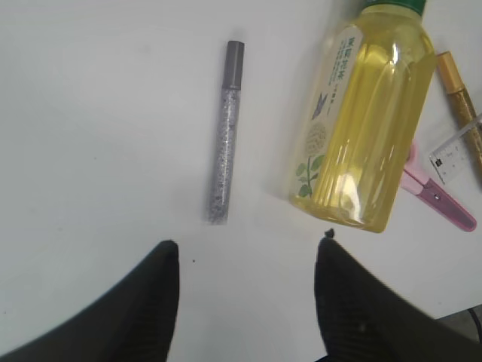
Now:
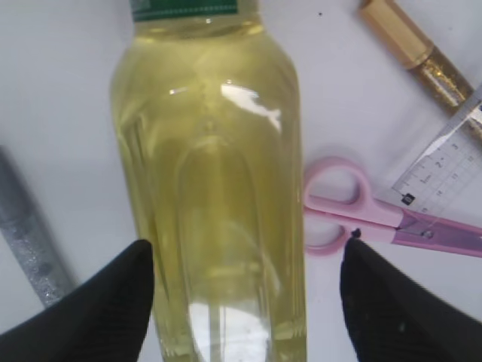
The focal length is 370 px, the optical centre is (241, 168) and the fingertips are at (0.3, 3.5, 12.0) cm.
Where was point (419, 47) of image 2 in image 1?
[459, 83]
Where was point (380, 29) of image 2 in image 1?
[445, 68]
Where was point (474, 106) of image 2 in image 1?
[475, 125]
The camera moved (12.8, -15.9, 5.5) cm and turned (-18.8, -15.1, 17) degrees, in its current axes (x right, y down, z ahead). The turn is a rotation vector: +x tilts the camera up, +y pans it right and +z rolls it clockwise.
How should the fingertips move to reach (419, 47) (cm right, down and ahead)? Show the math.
Match in image 1: (459, 83)
Lens distortion: small
Without the rotation = (459, 83) rotated by (18.8, 15.1, -17) degrees = (611, -218)
Shift in y = -218 - 47 = -265 px
Pixels from centre = -218 - 168 = -386 px
Depth = (focal length * move down - pixels from centre * move ahead) / shift = (370 * (-15.9) - (-386) * 5.5) / (-265) = (-5883 - (-2123)) / (-265) = -3760 / (-265) = 14.2 cm
Right of the camera = (x - centre x) * depth / focal length = (419 - 241) * 14.2 / 370 = 6.8 cm
Down from the camera = (y - centre y) * depth / focal length = (47 - 168) * 14.2 / 370 = -4.6 cm
From the fingertips = (right, down, depth) - fingertips = (6.8, -4.6, 14.2) - (0.3, 3.5, 12.0) = (6.5, -8.1, 2.2) cm
Is that point where the fingertips would close? no
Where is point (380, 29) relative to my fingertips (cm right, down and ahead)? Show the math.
Match in image 1: (445, 68)
Lens distortion: small
Without the rotation = (445, 68) rotated by (18.8, 15.1, -17) degrees = (584, -233)
Shift in y = -233 - 29 = -262 px
Pixels from centre = -233 - 168 = -401 px
Depth = (focal length * move down - pixels from centre * move ahead) / shift = (370 * (-15.9) - (-401) * 5.5) / (-262) = (-5883 - (-2205.5)) / (-262) = -3677.5 / (-262) = 14.0 cm
Right of the camera = (x - centre x) * depth / focal length = (380 - 241) * 14.0 / 370 = 5.3 cm
Down from the camera = (y - centre y) * depth / focal length = (29 - 168) * 14.0 / 370 = -5.3 cm
From the fingertips = (right, down, depth) - fingertips = (5.3, -5.3, 14.0) - (0.3, 3.5, 12.0) = (5.0, -8.8, 2.0) cm
Is that point where the fingertips would close? no
